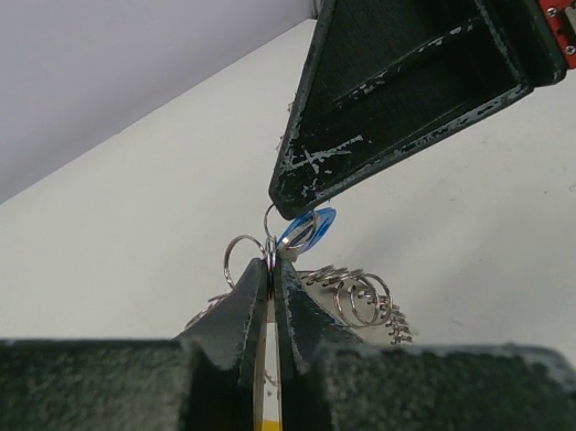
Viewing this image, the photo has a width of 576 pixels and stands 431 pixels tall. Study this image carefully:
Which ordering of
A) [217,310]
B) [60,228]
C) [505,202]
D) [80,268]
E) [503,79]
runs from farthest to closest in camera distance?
[60,228] > [80,268] > [505,202] > [503,79] > [217,310]

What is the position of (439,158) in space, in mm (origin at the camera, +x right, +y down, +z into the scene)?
(152, -58, 437)

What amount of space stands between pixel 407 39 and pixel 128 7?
58.7 cm

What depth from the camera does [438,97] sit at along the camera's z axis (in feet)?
0.431

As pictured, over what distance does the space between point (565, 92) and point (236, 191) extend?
369 millimetres

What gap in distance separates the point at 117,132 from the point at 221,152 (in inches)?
8.95

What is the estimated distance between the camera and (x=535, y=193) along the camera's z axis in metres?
0.379

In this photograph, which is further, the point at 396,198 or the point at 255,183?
the point at 255,183

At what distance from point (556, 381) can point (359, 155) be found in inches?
4.30

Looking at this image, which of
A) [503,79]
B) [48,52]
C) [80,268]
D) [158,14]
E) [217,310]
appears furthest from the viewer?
[158,14]

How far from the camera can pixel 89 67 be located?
0.594 m

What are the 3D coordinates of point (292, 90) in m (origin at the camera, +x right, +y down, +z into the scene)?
(0.007, -0.173, 0.602)

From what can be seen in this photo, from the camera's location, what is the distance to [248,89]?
633mm

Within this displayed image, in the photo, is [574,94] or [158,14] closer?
[574,94]

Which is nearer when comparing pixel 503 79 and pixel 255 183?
pixel 503 79

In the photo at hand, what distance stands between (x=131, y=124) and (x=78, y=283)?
0.328m

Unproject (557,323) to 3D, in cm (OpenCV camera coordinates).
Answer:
(18.2, 7.3, 29.5)

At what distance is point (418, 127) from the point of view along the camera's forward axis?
0.134 metres

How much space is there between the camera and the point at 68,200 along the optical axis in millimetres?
530

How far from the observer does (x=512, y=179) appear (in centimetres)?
39.7

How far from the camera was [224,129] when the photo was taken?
0.567 m

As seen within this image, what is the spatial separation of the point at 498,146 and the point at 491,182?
0.055m

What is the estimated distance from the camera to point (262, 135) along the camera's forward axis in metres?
0.539
